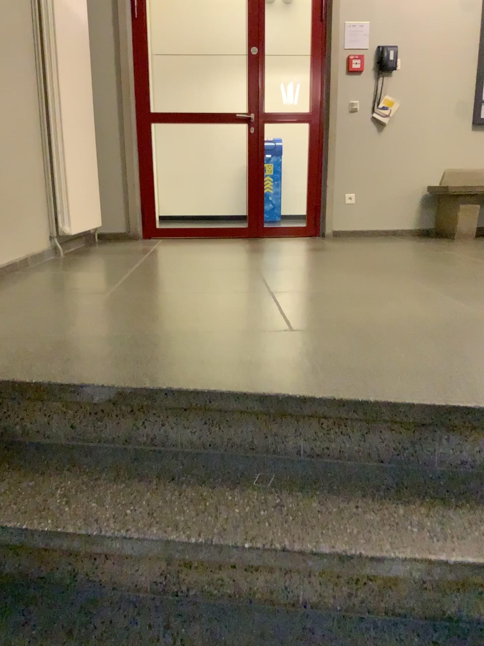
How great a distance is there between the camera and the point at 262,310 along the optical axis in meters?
2.03

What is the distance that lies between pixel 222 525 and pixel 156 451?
329 mm

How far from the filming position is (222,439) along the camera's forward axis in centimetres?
131

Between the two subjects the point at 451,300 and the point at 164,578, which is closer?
the point at 164,578

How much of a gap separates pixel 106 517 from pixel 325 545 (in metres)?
0.43

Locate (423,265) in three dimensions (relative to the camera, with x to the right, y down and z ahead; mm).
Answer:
(1096, -306, 3229)

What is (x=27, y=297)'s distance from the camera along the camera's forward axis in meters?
2.33

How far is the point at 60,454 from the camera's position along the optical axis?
1311 mm

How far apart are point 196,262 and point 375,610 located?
2514 millimetres

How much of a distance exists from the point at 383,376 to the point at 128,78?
423 cm

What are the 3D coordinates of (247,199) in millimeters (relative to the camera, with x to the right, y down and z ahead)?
(56, -1080, 4988)

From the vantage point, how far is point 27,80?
10.5ft

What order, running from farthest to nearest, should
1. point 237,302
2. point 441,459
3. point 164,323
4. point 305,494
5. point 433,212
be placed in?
1. point 433,212
2. point 237,302
3. point 164,323
4. point 441,459
5. point 305,494

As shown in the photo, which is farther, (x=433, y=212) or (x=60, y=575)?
(x=433, y=212)

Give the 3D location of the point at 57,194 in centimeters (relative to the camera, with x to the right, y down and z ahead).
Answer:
(-125, -83, 367)

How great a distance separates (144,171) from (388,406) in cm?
414

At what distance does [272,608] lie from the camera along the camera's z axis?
1040mm

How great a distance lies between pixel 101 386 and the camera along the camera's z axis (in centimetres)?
131

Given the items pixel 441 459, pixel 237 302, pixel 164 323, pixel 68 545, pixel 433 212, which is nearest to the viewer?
pixel 68 545

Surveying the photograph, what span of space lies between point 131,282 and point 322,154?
287 centimetres

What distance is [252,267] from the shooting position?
3098 millimetres

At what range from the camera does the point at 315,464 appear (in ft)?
4.13
